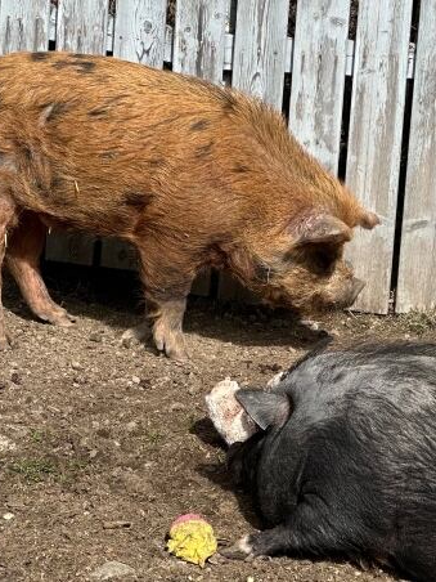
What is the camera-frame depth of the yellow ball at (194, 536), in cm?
438.3
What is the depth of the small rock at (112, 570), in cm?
423.0
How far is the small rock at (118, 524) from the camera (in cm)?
455.1
